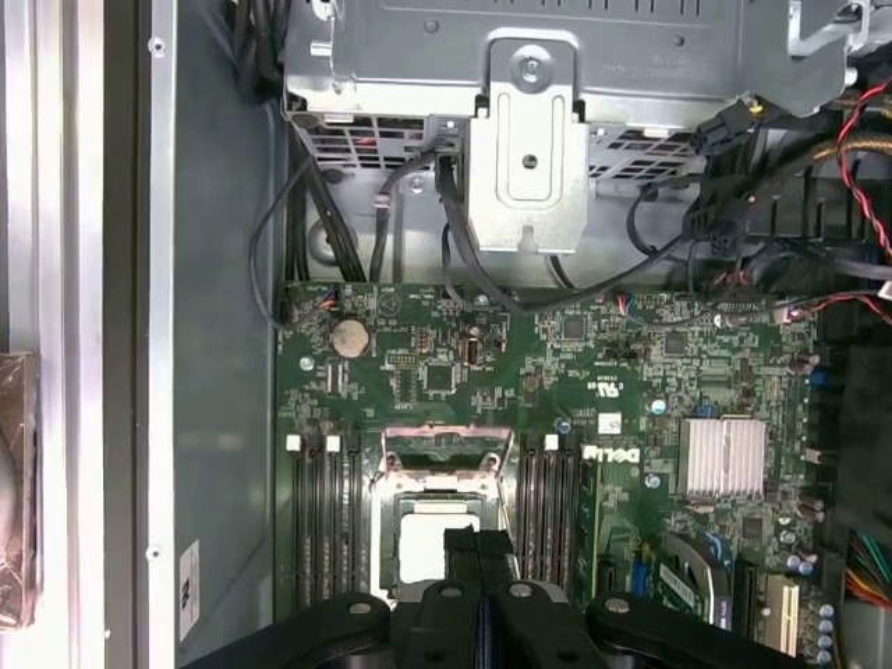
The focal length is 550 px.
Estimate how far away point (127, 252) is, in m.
0.149
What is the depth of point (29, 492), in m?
0.317
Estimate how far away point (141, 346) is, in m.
0.151
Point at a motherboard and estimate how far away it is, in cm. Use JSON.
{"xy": [633, 449], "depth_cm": 31.6}
